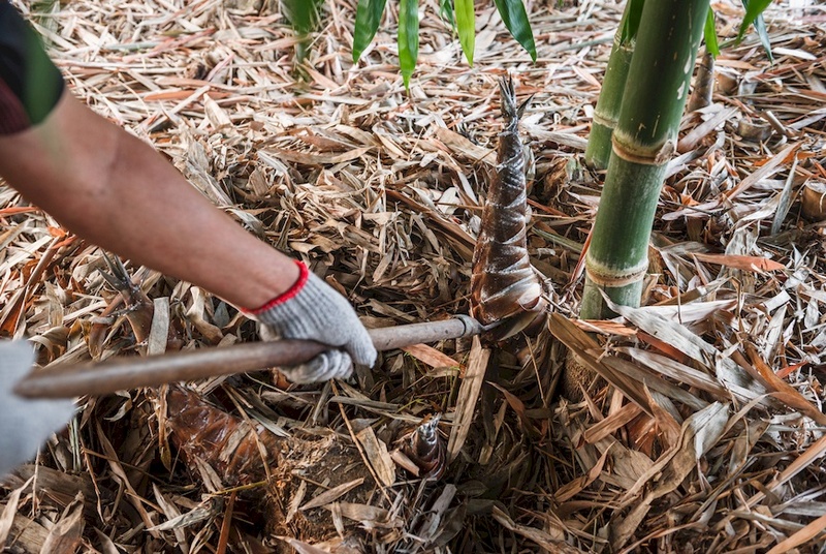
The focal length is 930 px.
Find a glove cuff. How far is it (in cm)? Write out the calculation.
Pixel: (286, 294)
Opposite edges: (248, 314), (309, 272)
Size in pixels = √((309 - 248)² + (314 - 272)²) = 74 px
Physical size ≈ 8.2 cm
Distance from the camera = focal length · physical size / size in pixels = 930 · 8.2 / 74 = 103.1 cm
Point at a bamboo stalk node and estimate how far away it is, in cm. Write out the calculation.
Pixel: (613, 274)
Opposite edges: (585, 272), (644, 274)
Size in pixels = √((644 - 585)² + (274 - 272)²) = 59 px
Physical size ≈ 7.8 cm
Distance from the camera = focal length · physical size / size in pixels = 930 · 7.8 / 59 = 122.9 cm
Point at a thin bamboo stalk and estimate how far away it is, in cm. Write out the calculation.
Pixel: (608, 104)
Opposite edges: (594, 167), (620, 31)
Size in pixels = √((620 - 594)² + (167 - 31)²) = 138 px
Physical size ≈ 23.1 cm
Distance from the camera = focal length · physical size / size in pixels = 930 · 23.1 / 138 = 155.7 cm
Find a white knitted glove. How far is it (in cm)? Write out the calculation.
Pixel: (319, 327)
Opposite edges: (285, 293), (366, 365)
Size in pixels = √((366 - 285)² + (365 - 293)²) = 108 px
Physical size ≈ 12.2 cm
Distance from the camera = focal length · physical size / size in pixels = 930 · 12.2 / 108 = 105.1 cm
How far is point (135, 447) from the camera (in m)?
1.311
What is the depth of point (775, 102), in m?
1.821
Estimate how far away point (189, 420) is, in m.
1.278
